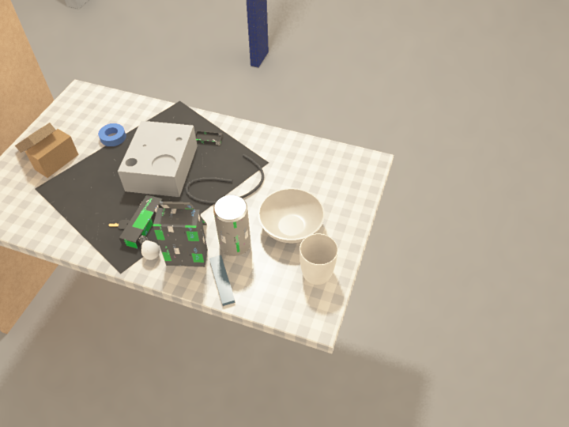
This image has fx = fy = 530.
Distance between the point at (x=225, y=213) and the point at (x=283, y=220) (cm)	17.7
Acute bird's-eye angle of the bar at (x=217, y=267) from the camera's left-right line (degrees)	72
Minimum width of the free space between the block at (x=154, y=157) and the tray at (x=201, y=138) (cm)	1.1
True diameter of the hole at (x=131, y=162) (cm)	2.7
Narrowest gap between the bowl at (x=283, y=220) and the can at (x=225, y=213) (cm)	2.4
